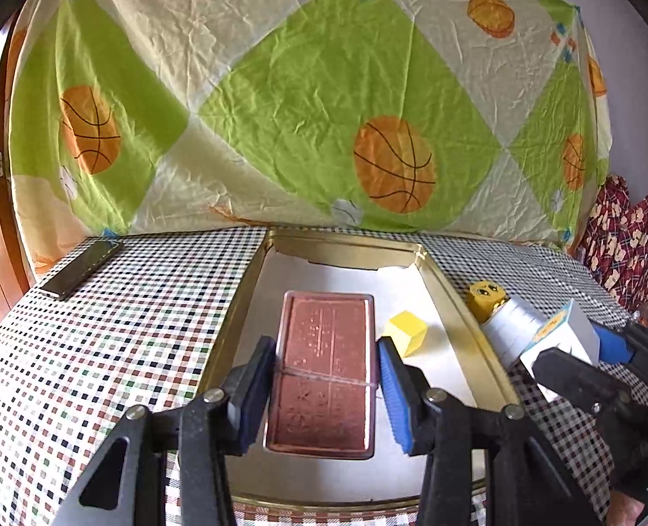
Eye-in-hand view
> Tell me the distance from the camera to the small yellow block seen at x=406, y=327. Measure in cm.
around 21.9 centimetres
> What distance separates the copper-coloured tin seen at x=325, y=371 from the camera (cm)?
around 10.0 centimetres
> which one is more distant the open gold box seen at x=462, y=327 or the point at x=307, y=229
the point at x=307, y=229
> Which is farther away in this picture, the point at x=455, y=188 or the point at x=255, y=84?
the point at x=455, y=188
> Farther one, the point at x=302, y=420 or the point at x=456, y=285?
the point at x=456, y=285
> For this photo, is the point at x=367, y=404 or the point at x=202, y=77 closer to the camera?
the point at x=367, y=404
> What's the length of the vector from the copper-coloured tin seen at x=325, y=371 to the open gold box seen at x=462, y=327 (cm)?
around 16.9 centimetres
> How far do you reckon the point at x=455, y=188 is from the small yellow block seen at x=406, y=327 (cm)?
around 34.0 centimetres
